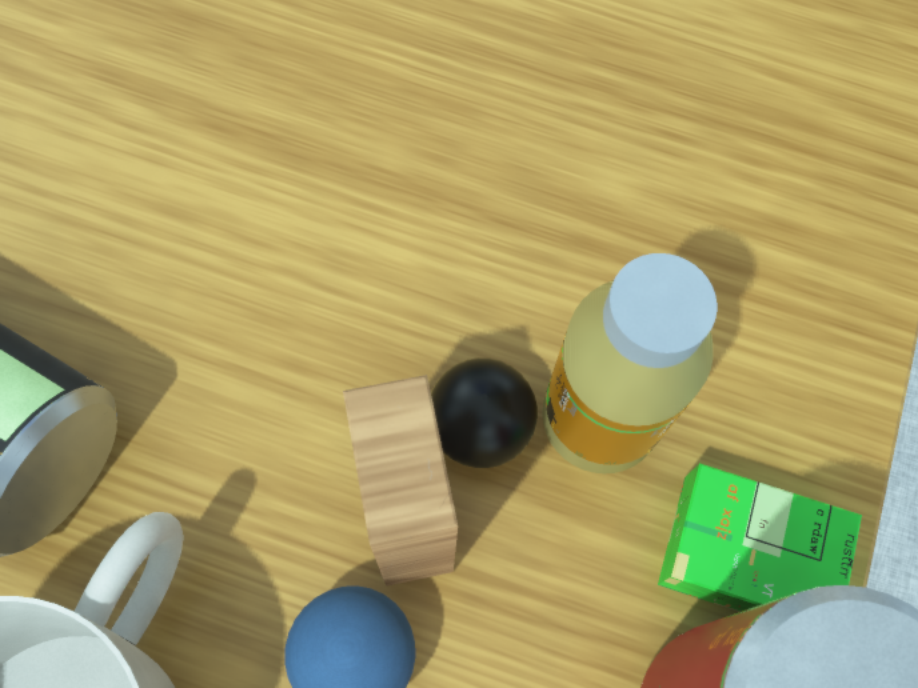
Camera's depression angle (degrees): 70
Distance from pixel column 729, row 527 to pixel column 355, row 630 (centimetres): 13.2
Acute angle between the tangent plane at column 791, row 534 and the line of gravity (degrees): 90
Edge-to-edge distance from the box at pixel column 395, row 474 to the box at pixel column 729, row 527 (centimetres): 7.4
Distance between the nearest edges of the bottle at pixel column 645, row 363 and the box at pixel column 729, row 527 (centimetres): 1.6
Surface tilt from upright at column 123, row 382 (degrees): 90
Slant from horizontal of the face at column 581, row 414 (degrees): 90
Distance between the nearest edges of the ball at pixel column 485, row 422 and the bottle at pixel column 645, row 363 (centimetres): 0.4
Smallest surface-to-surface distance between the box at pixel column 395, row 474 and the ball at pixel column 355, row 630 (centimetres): 0.5
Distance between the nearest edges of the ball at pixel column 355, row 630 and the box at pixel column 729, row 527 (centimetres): 8.9
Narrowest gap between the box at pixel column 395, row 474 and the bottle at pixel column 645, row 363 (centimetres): 4.5
